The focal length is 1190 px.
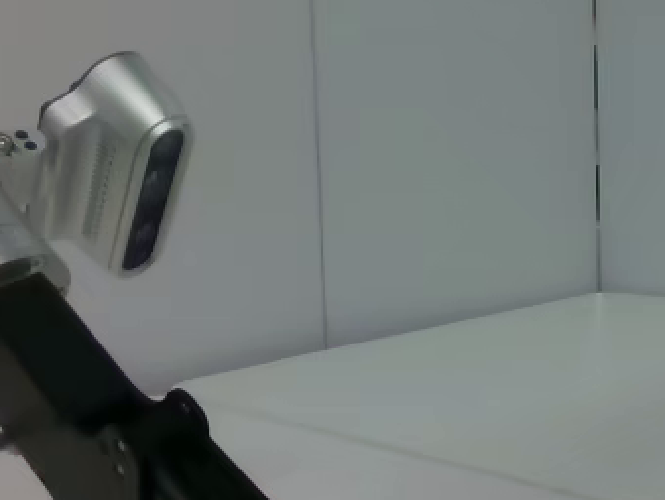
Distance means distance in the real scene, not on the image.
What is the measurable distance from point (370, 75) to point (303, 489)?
1.699ft

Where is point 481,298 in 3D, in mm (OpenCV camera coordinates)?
(154, 50, 1228)

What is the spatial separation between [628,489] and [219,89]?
51.4 cm

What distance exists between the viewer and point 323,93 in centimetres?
107.6

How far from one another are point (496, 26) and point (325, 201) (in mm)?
275

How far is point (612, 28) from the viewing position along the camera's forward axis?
126.8 cm

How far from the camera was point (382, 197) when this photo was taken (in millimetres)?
1133

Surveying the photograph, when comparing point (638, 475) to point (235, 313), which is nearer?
point (638, 475)

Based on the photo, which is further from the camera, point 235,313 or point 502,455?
point 235,313

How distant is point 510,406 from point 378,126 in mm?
363

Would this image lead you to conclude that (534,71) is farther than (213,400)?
Yes

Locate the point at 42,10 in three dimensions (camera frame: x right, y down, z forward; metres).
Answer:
(-0.214, -0.178, 0.904)

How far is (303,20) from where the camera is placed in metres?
1.05

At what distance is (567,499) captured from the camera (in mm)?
638

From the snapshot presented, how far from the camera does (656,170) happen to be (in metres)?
1.25

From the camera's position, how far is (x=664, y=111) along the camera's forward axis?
4.048ft

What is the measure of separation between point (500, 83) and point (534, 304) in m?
0.24

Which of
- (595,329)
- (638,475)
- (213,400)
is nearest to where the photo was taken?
(638,475)

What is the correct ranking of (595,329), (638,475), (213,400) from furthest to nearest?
(595,329) > (213,400) > (638,475)

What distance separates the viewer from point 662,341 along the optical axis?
3.438 ft

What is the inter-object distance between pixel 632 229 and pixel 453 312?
0.24 meters

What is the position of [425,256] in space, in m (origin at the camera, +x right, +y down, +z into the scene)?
(0.092, 0.007, 1.176)

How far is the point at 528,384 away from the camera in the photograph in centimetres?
91.3
